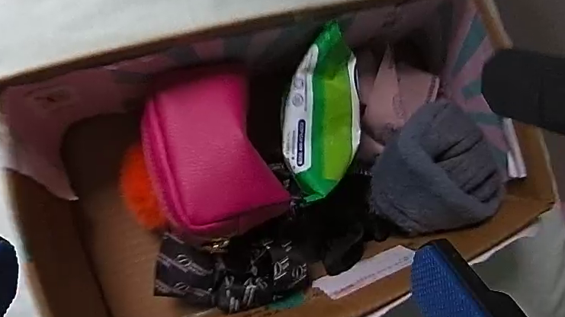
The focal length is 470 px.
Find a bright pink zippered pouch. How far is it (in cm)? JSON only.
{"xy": [207, 152], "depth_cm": 23.8}
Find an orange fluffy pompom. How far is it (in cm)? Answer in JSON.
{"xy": [137, 187], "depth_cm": 26.8}
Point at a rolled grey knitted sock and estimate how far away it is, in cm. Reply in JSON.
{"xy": [436, 174], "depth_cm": 24.1}
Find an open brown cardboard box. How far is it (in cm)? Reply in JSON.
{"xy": [94, 312], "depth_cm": 26.1}
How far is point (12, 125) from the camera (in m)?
0.230
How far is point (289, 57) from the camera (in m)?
0.294
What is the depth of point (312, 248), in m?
0.264
